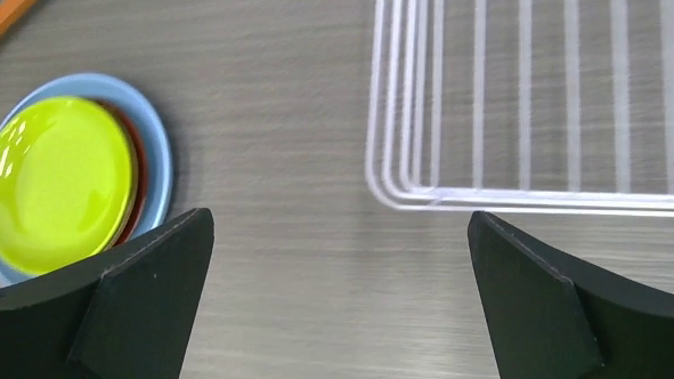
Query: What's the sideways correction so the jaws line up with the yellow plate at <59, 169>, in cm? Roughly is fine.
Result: It comes to 25 cm to the left.
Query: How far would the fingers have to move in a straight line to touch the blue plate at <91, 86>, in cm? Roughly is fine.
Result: Roughly 34 cm.
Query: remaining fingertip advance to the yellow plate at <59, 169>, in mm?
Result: About 164 mm along the axis.
